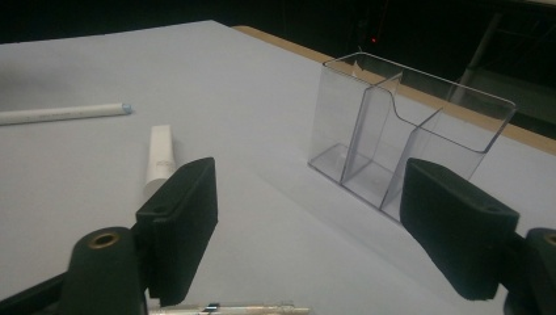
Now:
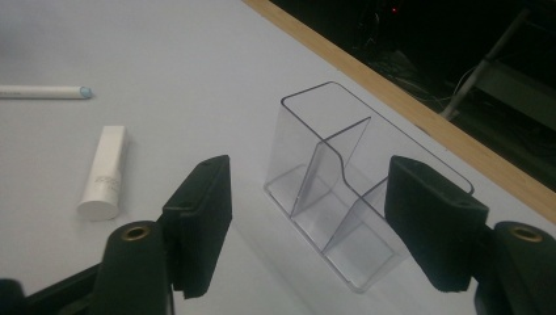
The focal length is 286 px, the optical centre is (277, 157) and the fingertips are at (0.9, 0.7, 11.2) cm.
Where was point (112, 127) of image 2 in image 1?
[159, 127]
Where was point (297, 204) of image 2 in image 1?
[345, 172]
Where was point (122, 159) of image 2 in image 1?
[173, 149]
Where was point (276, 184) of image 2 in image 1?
[318, 161]
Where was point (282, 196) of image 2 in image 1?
[328, 168]
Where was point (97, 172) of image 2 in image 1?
[156, 159]
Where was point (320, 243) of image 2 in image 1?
[375, 202]
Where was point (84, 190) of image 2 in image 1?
[146, 175]
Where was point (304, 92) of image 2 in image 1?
[340, 59]
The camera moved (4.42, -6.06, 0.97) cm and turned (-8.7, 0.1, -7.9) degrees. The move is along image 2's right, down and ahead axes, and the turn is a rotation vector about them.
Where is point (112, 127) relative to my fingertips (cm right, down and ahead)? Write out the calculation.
In image 1: (159, 127)
Lens distortion: small
With the camera's turn undone = (159, 127) rotated by (8.7, -0.1, 7.9) degrees = (163, 65)
Parallax in y = 65 - 127 = -62 px
Pixels from centre = 65 - 157 = -92 px
Depth = (focal length * move down - pixels from centre * move ahead) / parallax = (286 * (-6.06) - (-92) * 0.97) / (-62) = (-1733.16 - (-89.24)) / (-62) = -1643.92 / (-62) = 26.5 cm
Right of the camera ~ -15.5 cm
Down from the camera ~ -2.7 cm
Offset = (right, down, depth) - fingertips = (-15.5, -2.7, 26.5) - (0.9, 0.7, 11.2) = (-16.4, -3.4, 15.3) cm
Between the fingers? no
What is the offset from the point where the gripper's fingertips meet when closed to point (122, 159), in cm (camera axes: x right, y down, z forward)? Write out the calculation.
In image 1: (173, 149)
Lens distortion: small
With the camera's turn undone = (173, 149) rotated by (8.7, -0.1, 7.9) degrees = (176, 90)
Parallax in y = 90 - 159 = -69 px
Pixels from centre = 90 - 157 = -67 px
Depth = (focal length * move down - pixels from centre * move ahead) / parallax = (286 * (-6.06) - (-67) * 0.97) / (-69) = (-1733.16 - (-64.99)) / (-69) = -1668.17 / (-69) = 24.2 cm
Right of the camera = (x - centre x) * depth / focal length = (122 - 277) * 24.2 / 286 = -13.1 cm
Down from the camera = (y - centre y) * depth / focal length = (159 - 157) * 24.2 / 286 = 0.2 cm
Offset = (right, down, depth) - fingertips = (-13.1, 0.2, 24.2) - (0.9, 0.7, 11.2) = (-14.0, -0.5, 13.0) cm
Between the fingers? no
